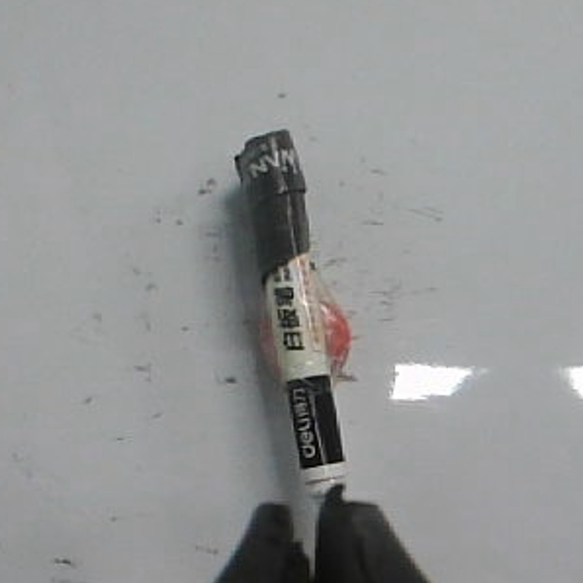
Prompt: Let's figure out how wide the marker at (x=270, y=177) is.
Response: Roughly 1.7 centimeters.

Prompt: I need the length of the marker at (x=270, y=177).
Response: Roughly 11.1 centimeters.

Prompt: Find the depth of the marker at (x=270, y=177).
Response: Roughly 30.0 centimeters.

